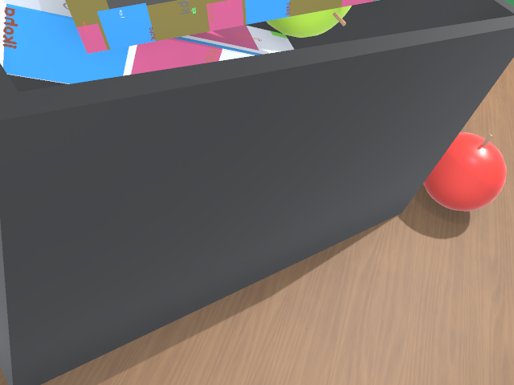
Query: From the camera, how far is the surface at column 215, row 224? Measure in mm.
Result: 248
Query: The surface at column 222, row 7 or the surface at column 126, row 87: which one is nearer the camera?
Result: surface at column 126, row 87
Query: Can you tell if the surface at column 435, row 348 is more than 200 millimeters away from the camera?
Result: yes
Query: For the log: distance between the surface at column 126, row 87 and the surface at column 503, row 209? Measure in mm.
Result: 403
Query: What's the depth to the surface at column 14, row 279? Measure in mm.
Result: 187
